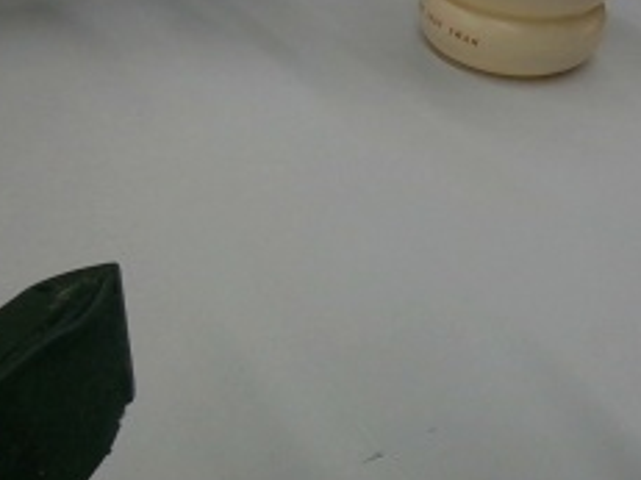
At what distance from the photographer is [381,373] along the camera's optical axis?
0.608 feet

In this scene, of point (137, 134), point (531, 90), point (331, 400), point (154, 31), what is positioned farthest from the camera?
point (154, 31)

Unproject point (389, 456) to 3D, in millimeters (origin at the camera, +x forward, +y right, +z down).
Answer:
(166, 20, 60)

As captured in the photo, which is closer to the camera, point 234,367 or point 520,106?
point 234,367

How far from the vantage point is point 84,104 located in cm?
29.5

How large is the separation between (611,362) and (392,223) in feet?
0.30

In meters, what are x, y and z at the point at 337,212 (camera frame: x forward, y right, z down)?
(0.239, 0.007, -0.011)

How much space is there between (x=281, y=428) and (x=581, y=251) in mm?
130

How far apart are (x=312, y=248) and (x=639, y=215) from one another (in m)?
0.13

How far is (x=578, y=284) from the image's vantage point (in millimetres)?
210

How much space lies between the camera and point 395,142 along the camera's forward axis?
27.3 cm

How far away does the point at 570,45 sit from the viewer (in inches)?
11.67

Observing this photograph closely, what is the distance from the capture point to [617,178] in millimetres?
254

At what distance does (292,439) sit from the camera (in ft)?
0.56

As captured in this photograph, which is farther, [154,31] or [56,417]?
[154,31]

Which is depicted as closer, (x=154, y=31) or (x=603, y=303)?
(x=603, y=303)

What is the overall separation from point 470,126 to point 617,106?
0.08 m

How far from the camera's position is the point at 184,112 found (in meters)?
0.29

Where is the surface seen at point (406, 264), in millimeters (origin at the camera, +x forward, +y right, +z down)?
(218, 32, 9)

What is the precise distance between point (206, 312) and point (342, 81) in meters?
0.16

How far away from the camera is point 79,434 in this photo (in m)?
0.07

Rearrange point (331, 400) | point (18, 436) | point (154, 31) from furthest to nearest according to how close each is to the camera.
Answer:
point (154, 31)
point (331, 400)
point (18, 436)

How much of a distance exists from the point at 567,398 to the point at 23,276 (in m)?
0.18
